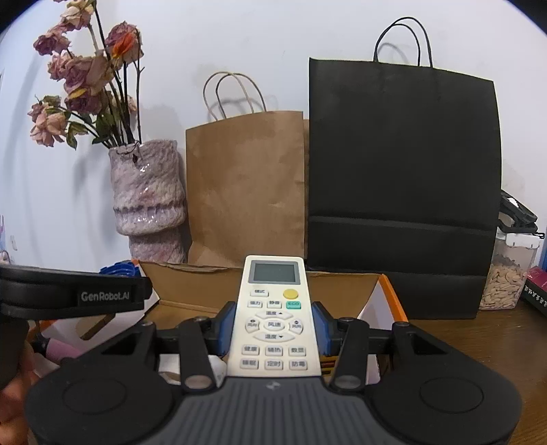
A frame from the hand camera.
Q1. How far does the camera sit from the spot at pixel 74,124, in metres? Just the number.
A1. 0.296

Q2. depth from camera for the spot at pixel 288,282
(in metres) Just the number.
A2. 0.159

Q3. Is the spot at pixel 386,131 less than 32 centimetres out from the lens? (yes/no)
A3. yes

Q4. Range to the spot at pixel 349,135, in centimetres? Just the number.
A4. 25.6

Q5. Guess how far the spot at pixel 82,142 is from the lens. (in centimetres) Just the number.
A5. 48.7

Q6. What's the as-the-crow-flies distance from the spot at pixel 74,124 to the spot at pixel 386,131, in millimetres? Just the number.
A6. 480

